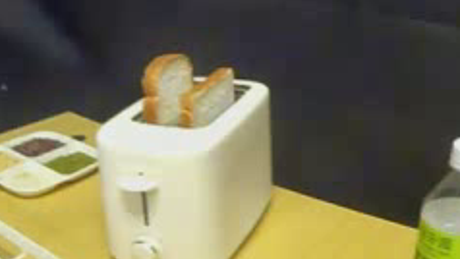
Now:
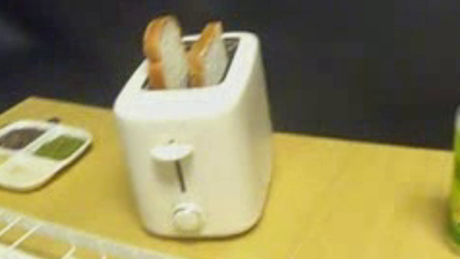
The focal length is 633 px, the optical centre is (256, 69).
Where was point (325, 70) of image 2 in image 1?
[338, 132]
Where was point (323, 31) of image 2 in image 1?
[347, 93]
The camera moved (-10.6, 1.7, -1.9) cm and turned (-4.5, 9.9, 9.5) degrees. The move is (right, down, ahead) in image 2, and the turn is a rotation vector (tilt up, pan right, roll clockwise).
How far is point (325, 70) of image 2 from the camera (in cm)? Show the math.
Match in image 1: (338, 132)
Lens distortion: too large to triangulate
Depth by eye ≈ 79.3 cm
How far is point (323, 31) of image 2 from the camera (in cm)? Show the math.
Match in image 1: (347, 93)
Lens distortion: too large to triangulate
Depth by eye ≈ 77.3 cm
